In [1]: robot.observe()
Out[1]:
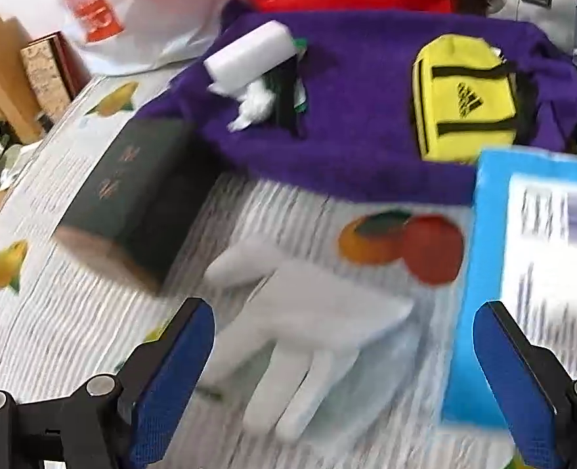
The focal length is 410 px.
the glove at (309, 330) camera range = 0.243 m.
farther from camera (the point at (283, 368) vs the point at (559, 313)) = The point at (283, 368).
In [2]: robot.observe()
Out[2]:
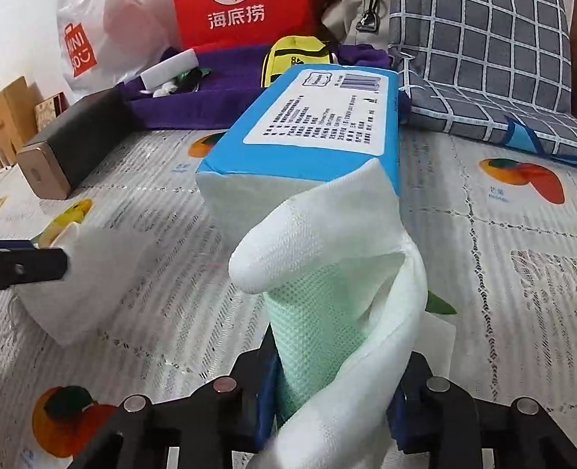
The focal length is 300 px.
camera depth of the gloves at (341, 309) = 0.092 m.
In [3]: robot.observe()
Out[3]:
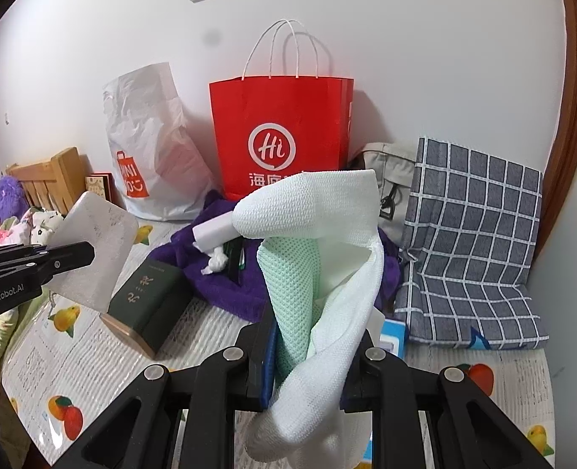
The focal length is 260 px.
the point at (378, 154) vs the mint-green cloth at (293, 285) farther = The point at (378, 154).
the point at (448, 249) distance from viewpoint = 0.345 m.
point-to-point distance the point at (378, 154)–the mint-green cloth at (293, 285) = 0.361 m.
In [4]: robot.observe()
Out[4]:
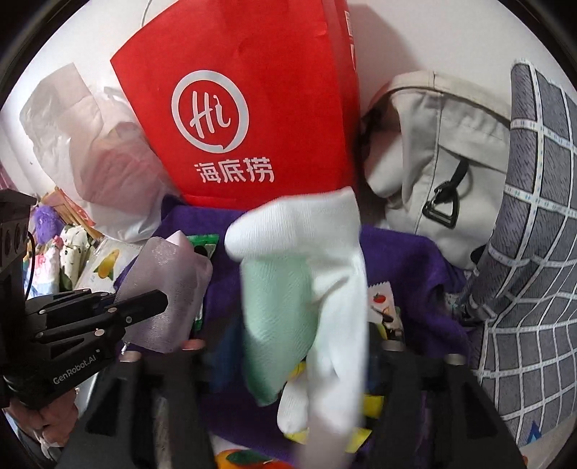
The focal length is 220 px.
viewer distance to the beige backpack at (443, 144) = 0.130 m.
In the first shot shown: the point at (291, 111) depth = 0.340 m.
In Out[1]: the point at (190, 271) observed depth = 0.292 m.
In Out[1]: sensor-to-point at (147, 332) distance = 0.273 m.
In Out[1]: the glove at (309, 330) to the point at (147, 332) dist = 0.118 m.
